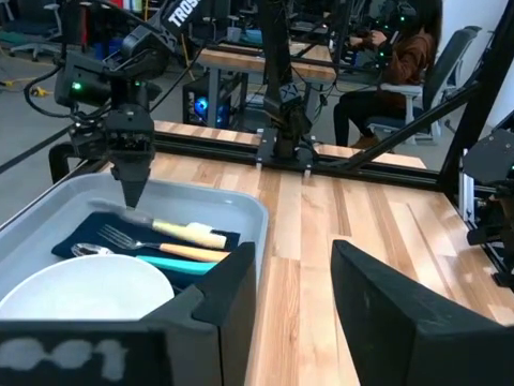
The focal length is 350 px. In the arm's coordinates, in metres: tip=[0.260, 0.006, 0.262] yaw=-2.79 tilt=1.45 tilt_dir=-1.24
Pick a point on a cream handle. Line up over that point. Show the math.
Cream handle: pixel (191, 234)
Spot straight below the gripper: below the image
Error right in the image: about -0.092 m
Error up in the image: about 0.343 m
Image right, in the arm's axes = (cos(yaw), sin(yaw)) = (cos(-2.79), sin(-2.79)) = (-0.939, -0.344)
Image up, in the arm's axes = (-sin(yaw), cos(yaw)) = (0.344, -0.939)
Move = error right * image right + error up * image up = -0.092 * (-0.939, -0.344) + 0.343 * (0.344, -0.939) = (0.204, -0.290) m
Goal = tip + move = (0.260, 0.006) + (0.204, -0.290) = (0.464, -0.284) m
Distance to move = sqrt(0.204^2 + (-0.290)^2) = 0.355 m
Lined up already (within 0.02 m)? 0.355 >= 0.02, so no
